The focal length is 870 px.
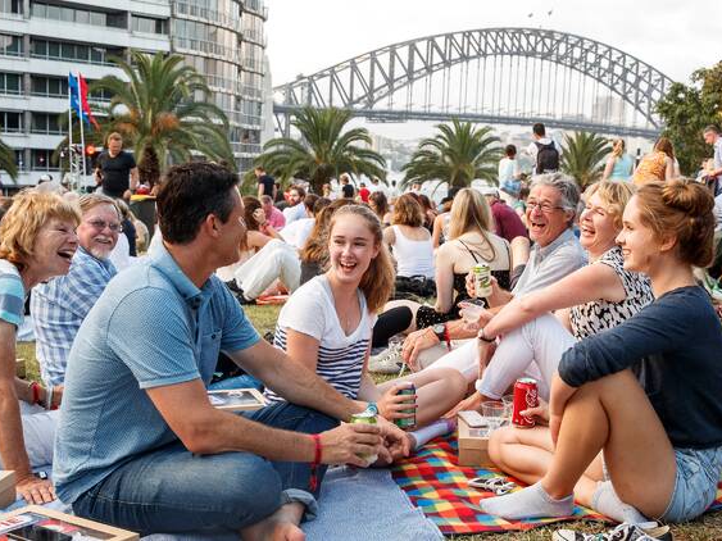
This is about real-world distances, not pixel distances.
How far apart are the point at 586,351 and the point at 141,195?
13205mm

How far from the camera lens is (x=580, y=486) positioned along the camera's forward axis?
11.6ft

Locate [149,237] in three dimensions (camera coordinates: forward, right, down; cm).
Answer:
(1532, -367, -57)

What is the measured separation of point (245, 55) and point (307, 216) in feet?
182

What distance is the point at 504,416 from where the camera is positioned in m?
4.39

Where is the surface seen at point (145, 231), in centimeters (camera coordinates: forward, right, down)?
(1348, -329, -60)

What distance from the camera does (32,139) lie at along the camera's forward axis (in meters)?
52.1

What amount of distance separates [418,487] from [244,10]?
215 ft

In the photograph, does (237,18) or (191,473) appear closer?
(191,473)

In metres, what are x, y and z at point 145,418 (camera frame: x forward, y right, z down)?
(3.02, -0.74, 0.51)

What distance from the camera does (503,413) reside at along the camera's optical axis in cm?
441

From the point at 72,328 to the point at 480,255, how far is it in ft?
10.5

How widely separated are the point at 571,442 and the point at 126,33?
56373 mm

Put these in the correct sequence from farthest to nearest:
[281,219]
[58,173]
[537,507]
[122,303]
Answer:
[58,173] → [281,219] → [537,507] → [122,303]

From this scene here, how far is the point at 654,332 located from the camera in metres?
3.01

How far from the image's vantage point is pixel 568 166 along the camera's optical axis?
4351cm

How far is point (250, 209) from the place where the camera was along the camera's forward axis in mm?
9750

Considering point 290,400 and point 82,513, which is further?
point 290,400

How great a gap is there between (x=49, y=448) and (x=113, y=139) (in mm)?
10765

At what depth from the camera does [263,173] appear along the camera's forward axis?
59.6 ft

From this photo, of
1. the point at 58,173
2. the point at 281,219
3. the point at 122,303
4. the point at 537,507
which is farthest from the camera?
the point at 58,173

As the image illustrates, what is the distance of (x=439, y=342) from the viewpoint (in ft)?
18.9

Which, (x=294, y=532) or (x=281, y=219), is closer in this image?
(x=294, y=532)
